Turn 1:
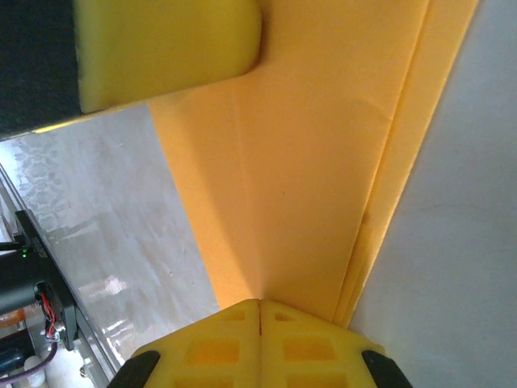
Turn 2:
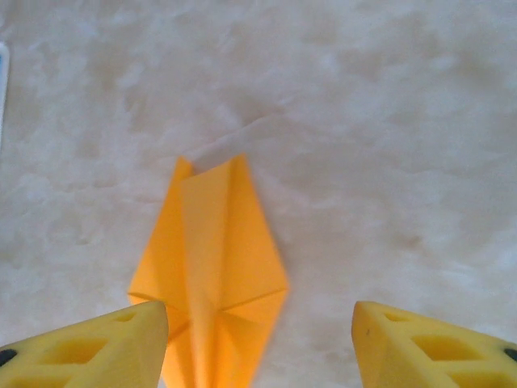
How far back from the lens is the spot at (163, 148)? I'd estimate 243 millimeters.
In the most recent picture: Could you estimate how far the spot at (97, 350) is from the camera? About 70 millimeters.
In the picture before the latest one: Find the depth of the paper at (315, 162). It's about 72 millimeters away.
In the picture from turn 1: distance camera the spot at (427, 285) Roughly 59 millimeters.
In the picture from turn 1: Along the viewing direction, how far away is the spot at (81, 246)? It's roughly 232 millimeters from the lens.
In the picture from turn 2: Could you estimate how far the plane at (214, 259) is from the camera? Its depth is about 214 millimeters.
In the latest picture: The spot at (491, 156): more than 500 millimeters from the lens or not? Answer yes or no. no
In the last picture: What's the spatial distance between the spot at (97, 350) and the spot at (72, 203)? Approximately 208 millimeters.
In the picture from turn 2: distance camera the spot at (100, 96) The camera is 258 millimeters from the spot at (100, 96).
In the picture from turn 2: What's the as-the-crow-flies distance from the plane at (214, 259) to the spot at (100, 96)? It's about 165 millimeters.
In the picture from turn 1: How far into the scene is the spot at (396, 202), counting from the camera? It's 60 millimeters away.
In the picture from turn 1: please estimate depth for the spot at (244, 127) I'd say 85 millimeters.
